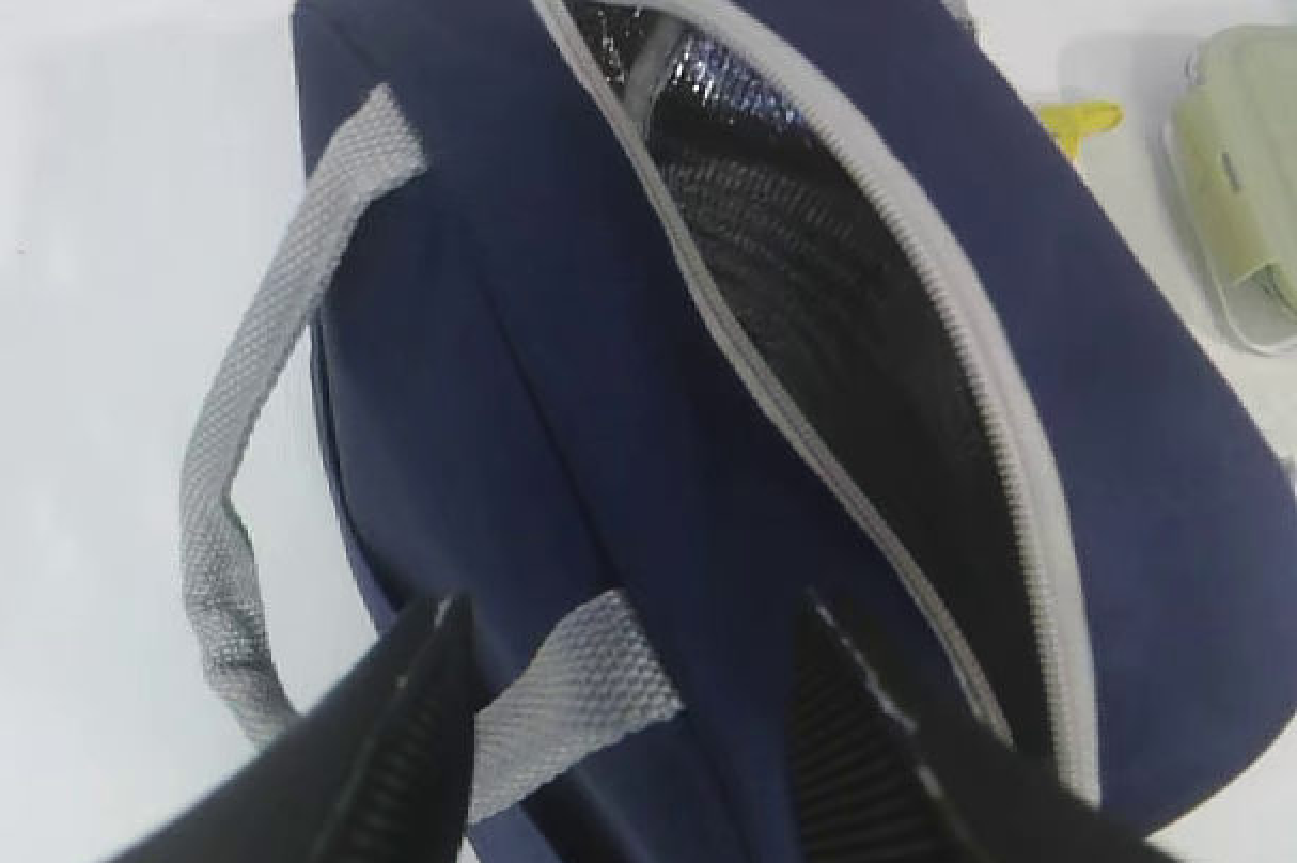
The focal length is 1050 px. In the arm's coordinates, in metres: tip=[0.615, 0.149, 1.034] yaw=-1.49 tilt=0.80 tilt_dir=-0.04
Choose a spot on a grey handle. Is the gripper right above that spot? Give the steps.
Grey handle: at (569, 693)
Going straight down, the gripper lands at: (602, 737)
Gap right in the image ≈ -0.004 m
Gap up in the image ≈ 0.006 m
Image right, in the arm's axes = (cos(yaw), sin(yaw)) = (cos(-1.49), sin(-1.49)) = (0.081, -0.997)
Image up, in the arm's axes = (-sin(yaw), cos(yaw)) = (0.997, 0.081)
Move = gap right × image right + gap up × image up = -0.004 × (0.081, -0.997) + 0.006 × (0.997, 0.081) = (0.006, 0.004) m
Target = tip + move = (0.615, 0.149) + (0.006, 0.004) = (0.621, 0.153) m
Distance to move = √(0.006² + 0.004²) = 0.007 m
Lined up (within 0.02 m)? 0.007 < 0.02, so yes
